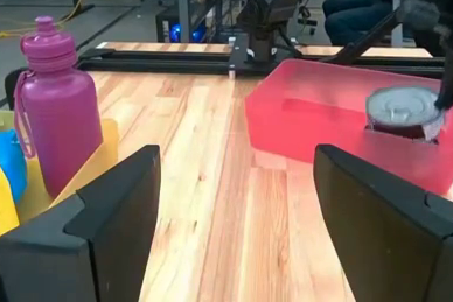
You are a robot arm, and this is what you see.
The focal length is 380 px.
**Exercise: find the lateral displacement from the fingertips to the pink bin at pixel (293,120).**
0.092 metres right

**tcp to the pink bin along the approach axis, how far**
about 0.329 metres

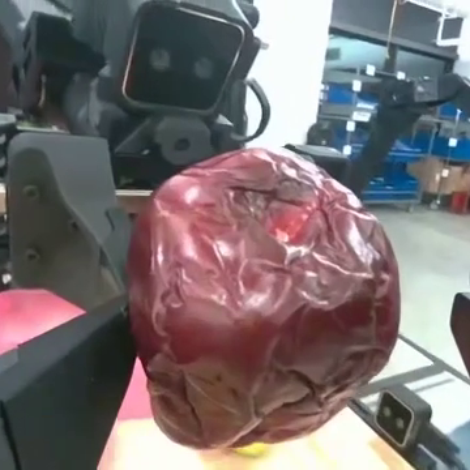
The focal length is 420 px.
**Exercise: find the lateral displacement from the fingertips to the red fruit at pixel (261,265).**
0.011 metres left

